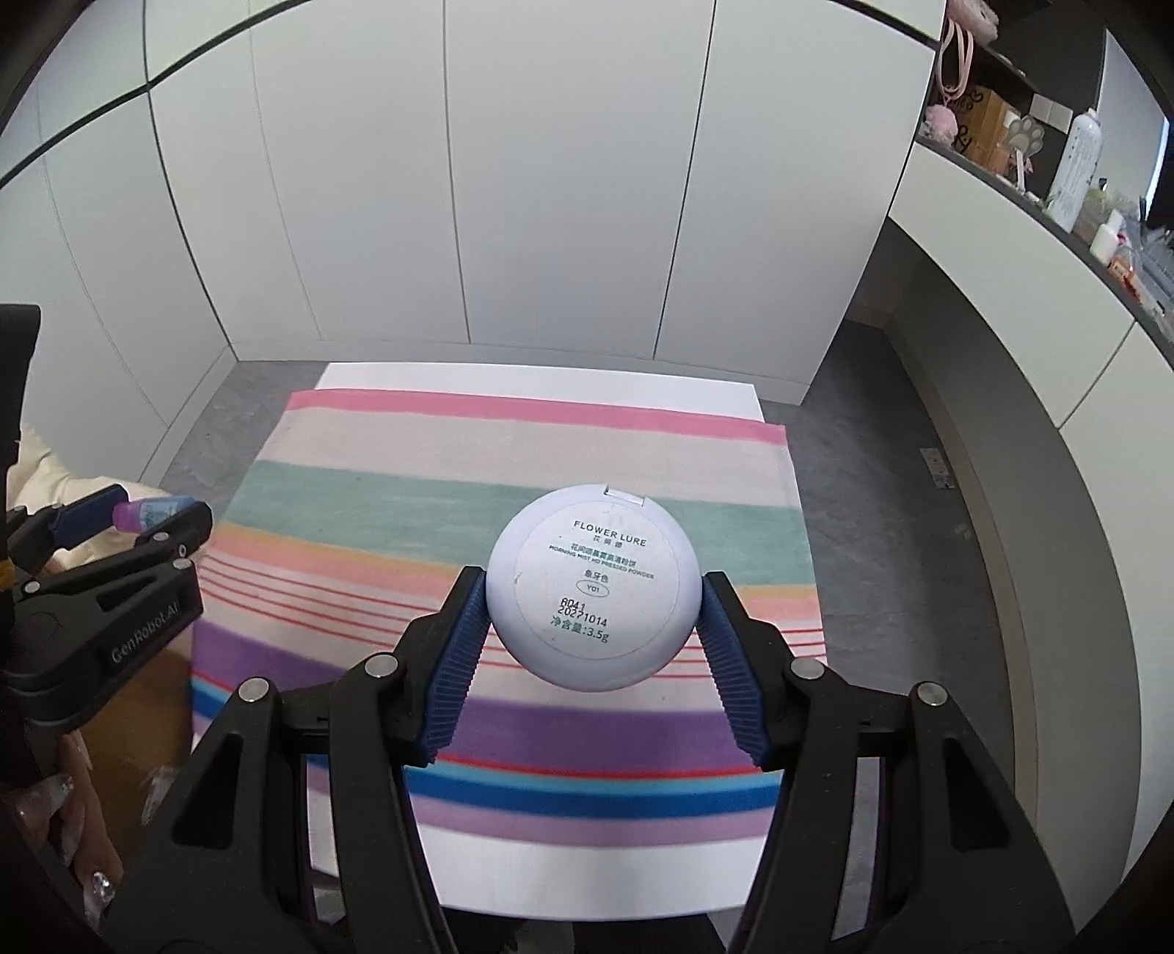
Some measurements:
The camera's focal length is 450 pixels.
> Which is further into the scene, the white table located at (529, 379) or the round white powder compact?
The white table
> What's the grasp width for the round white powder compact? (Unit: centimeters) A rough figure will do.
~5 cm
